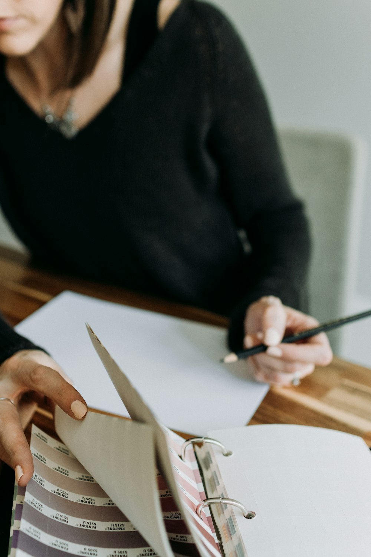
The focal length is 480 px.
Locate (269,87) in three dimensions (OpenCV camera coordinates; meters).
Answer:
(0.27, -0.62, 1.55)

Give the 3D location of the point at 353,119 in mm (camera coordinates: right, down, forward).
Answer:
(504, -478, 1438)

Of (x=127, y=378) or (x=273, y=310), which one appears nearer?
(x=127, y=378)

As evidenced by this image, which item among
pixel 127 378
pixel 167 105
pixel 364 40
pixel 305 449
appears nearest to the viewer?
pixel 127 378

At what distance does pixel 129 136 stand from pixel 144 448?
62 centimetres

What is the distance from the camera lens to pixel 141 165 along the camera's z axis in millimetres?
790

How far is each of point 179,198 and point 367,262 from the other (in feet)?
3.20

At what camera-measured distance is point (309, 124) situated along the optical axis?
1.53 m

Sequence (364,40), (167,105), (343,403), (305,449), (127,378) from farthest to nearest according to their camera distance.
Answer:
(364,40) → (167,105) → (343,403) → (305,449) → (127,378)

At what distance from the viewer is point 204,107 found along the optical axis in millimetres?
742

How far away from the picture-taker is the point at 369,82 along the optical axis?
1.37 metres

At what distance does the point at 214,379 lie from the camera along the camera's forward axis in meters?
0.54

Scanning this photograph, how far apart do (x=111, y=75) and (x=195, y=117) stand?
0.16 m

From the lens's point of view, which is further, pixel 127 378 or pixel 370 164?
pixel 370 164

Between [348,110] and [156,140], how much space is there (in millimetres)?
891

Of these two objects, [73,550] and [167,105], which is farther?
[167,105]

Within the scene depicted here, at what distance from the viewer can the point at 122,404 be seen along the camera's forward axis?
1.66 ft

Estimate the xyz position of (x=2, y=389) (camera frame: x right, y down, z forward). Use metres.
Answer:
(-0.17, 0.10, 0.44)

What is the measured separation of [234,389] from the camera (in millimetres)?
526

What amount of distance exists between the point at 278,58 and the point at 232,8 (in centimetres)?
22

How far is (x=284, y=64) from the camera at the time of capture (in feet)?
4.88

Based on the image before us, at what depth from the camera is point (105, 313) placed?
2.25 feet

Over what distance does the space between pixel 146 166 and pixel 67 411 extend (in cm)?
51
